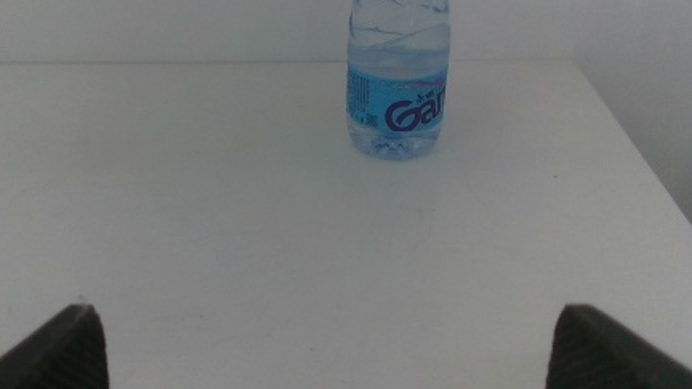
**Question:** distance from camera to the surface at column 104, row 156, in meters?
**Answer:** 0.481 meters

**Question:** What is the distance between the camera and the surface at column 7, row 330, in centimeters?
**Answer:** 33.9 centimeters

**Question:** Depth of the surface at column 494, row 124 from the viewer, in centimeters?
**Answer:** 53.6 centimeters

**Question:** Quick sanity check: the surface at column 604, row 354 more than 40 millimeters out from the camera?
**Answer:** yes

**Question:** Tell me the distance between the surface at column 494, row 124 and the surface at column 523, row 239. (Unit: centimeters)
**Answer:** 14.1 centimeters

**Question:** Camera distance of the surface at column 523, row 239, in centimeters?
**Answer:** 41.7 centimeters

